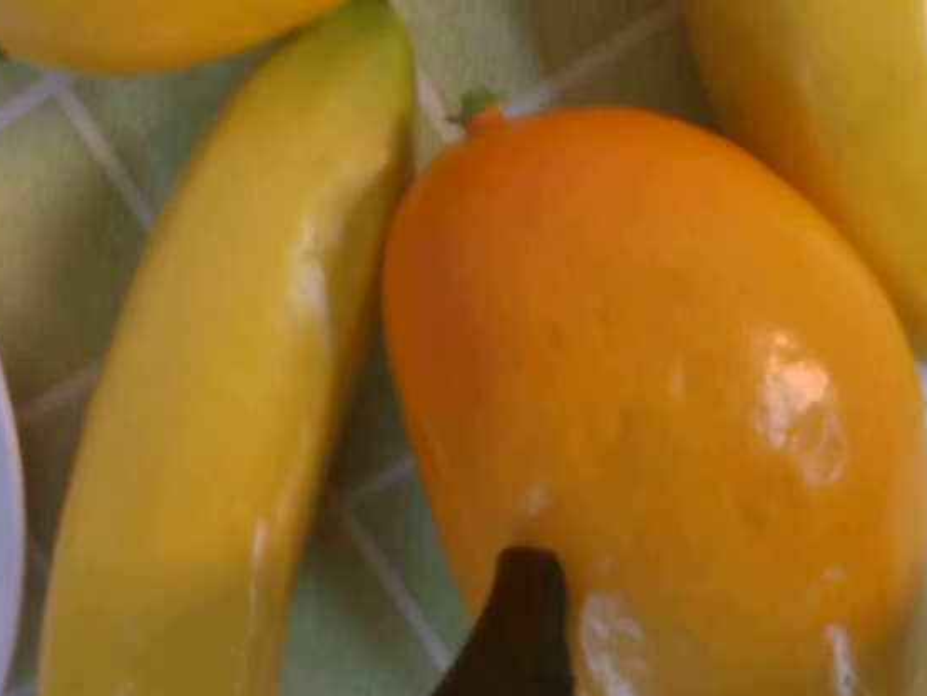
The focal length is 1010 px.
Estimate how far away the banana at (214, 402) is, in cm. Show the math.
Physical size ≈ 3.1 cm
Endpoints: (101, 380), (339, 428)
Size in pixels = √((339 - 101)² + (428 - 380)²) = 243 px
Distance = focal length × physical size / size in pixels = 1010 × 3.1 / 243 = 12.9 cm
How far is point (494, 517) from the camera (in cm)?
11.4
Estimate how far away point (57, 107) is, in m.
0.152
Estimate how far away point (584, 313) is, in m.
0.110
